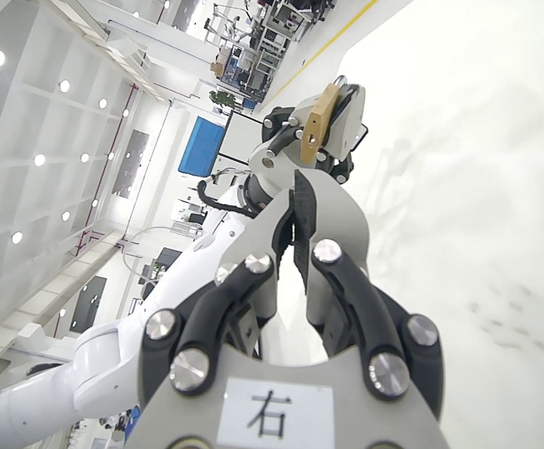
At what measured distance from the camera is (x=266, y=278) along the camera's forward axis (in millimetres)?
82

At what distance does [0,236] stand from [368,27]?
19.297 feet

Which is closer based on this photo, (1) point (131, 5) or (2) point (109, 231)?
(1) point (131, 5)

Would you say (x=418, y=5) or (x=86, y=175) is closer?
(x=418, y=5)

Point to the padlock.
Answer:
(316, 125)

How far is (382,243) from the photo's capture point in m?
0.318

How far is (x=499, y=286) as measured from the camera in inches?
7.41

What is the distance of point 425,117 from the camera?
0.290 m

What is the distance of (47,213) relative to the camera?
5.035m

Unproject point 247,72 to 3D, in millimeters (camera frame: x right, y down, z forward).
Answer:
(-493, -3349, 5493)

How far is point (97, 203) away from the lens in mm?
6210

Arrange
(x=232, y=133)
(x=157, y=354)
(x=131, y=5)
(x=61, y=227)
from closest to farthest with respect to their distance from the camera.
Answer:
1. (x=157, y=354)
2. (x=232, y=133)
3. (x=131, y=5)
4. (x=61, y=227)

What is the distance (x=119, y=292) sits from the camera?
6.082 meters

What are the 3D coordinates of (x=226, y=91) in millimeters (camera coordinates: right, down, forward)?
(-979, -2981, 5669)

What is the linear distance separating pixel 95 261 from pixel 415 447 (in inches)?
278.83

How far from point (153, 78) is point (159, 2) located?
1629 mm

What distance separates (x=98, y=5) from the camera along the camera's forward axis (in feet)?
11.813

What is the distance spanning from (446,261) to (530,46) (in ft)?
0.642
